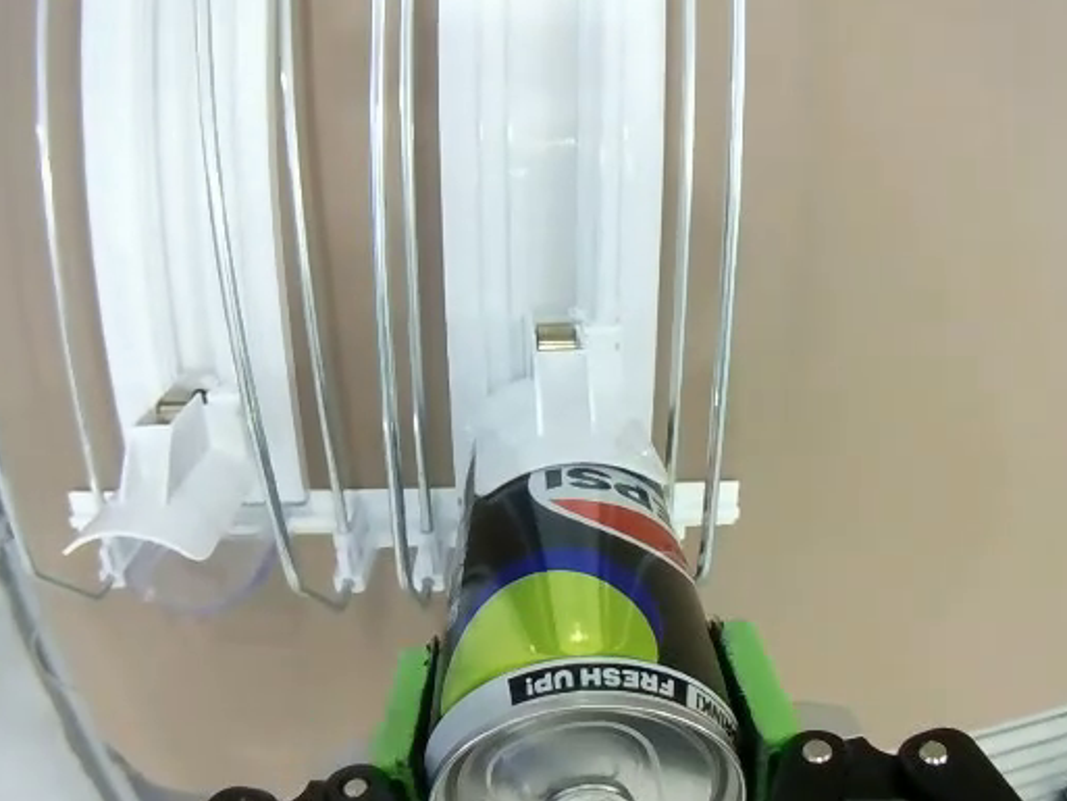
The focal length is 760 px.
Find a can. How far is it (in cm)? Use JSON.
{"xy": [581, 745], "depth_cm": 10.6}
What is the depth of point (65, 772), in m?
1.33
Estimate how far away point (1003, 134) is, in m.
0.21
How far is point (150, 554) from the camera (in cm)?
26.2
